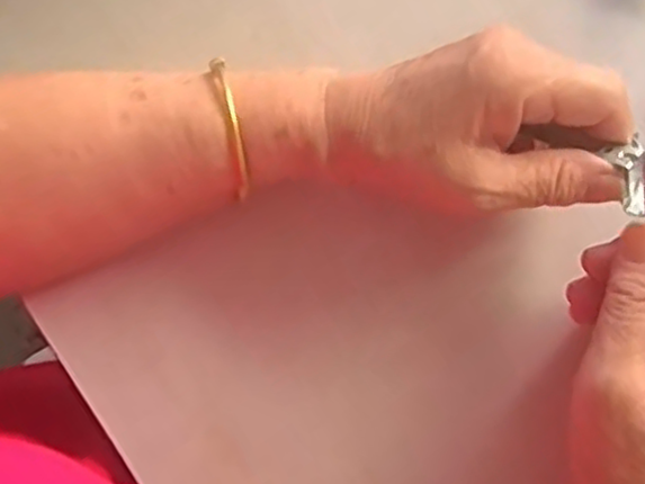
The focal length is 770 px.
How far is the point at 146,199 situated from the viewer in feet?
1.171

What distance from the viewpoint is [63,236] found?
37.4 cm

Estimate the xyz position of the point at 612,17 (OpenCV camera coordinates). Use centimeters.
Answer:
(14.9, -11.6, 37.0)

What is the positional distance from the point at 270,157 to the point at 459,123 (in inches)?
3.35

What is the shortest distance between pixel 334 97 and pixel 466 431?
164 mm

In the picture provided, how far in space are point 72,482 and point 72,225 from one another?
0.398 ft

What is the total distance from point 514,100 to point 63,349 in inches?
9.81

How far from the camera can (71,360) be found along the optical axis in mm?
404

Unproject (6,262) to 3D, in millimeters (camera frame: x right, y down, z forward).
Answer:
(-139, 7, 381)

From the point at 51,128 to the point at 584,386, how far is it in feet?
0.794

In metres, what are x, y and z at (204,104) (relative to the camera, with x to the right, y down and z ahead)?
(-0.049, -0.060, 0.339)

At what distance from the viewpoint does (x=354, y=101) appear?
322mm

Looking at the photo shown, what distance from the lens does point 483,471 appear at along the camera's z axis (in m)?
0.354

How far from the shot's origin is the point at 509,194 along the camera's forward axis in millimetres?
302

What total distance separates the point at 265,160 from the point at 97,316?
0.407 feet

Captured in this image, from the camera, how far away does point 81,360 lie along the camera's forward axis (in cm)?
40.4

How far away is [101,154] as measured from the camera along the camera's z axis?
34.3cm

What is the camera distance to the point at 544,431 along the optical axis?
348 millimetres
